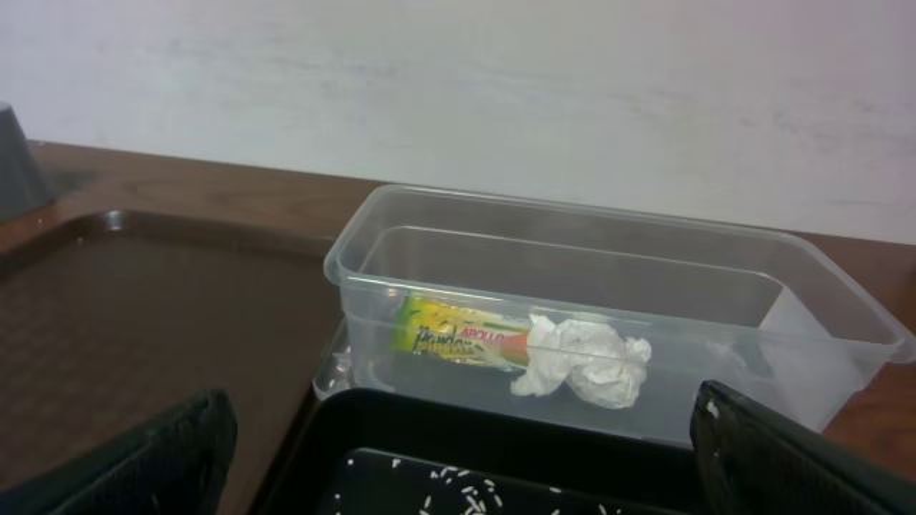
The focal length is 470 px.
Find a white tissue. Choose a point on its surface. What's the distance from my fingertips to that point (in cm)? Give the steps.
Where the fingertips would meet: pixel (452, 425), depth ≈ 9.5 cm
White tissue: pixel (580, 355), depth ≈ 26.0 cm
Forward = object depth - fingertip depth = 26.0 - 9.5 = 16.5 cm
Right of the fingertips ≈ 7.1 cm
Down from the fingertips ≈ 2.1 cm
Distance = √(forward² + right² + down²) = √(16.5² + 7.1² + 2.1²) = 18.1 cm
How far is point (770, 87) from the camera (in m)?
0.52
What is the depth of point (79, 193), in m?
0.53
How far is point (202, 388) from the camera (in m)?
0.30
